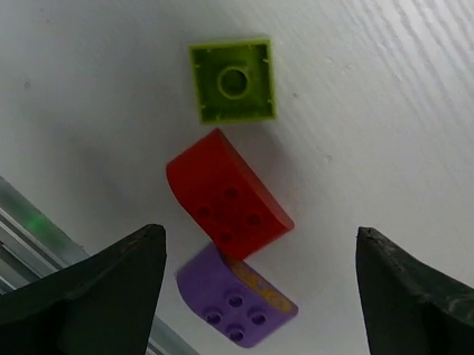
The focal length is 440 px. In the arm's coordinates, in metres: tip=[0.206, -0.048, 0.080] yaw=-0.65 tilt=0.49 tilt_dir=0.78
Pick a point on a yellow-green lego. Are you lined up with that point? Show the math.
Yellow-green lego: pixel (233, 69)
Where the gripper would land: (254, 174)
Gap right in the picture ≈ -0.008 m
Gap up in the picture ≈ 0.049 m
Picture right, in the arm's axes = (cos(yaw), sin(yaw)) = (cos(-0.65), sin(-0.65)) = (0.796, -0.605)
Picture up, in the arm's axes = (-sin(yaw), cos(yaw)) = (0.605, 0.796)
Move = gap right × picture right + gap up × picture up = -0.008 × (0.796, -0.605) + 0.049 × (0.605, 0.796) = (0.023, 0.044) m
Goal = tip + move = (0.206, -0.048) + (0.023, 0.044) = (0.229, -0.004) m
Distance to move = √(0.023² + 0.044²) = 0.050 m
Lined up (within 0.02 m)? 0.050 ≥ 0.02, so no
